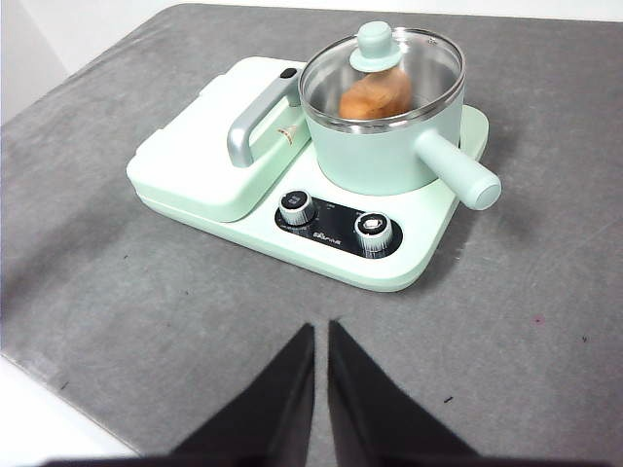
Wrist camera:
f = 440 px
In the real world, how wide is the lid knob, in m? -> 0.040 m
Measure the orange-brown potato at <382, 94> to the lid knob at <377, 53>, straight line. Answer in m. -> 0.036 m
